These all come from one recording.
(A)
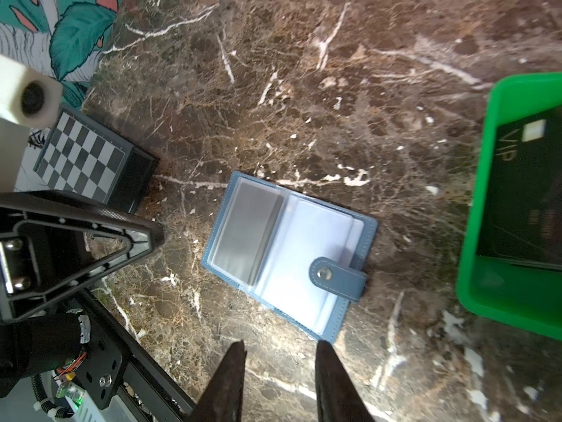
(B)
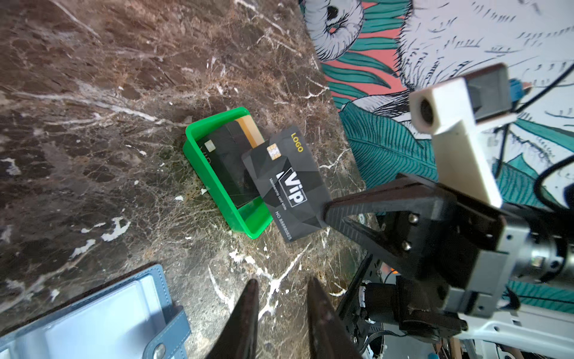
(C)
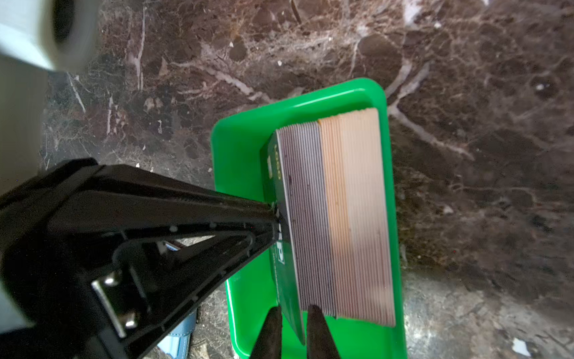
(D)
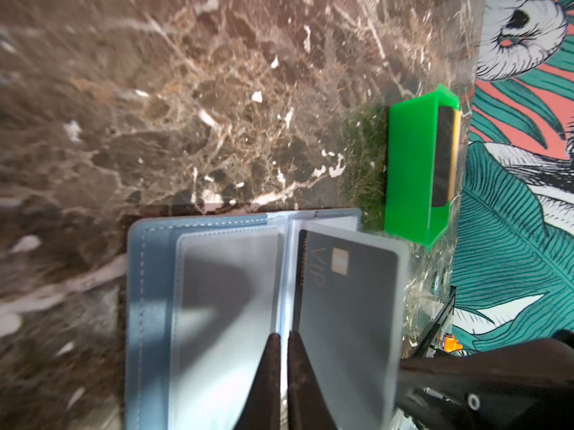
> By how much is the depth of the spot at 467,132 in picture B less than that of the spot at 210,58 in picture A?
19.6 centimetres
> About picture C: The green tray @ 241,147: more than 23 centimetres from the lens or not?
no
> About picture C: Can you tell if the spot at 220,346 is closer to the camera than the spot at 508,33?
no
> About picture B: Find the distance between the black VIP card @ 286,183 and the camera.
17.2 centimetres
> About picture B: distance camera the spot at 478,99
12.8 centimetres
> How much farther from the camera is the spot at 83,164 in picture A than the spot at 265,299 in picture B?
8.9 centimetres
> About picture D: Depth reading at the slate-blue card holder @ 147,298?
8.3 centimetres
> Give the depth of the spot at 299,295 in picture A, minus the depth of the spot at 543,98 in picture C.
10.6 centimetres
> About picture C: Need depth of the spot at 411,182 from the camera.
12.2 centimetres
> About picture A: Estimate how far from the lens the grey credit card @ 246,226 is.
23.8 centimetres
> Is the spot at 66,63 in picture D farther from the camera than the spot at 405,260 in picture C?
no
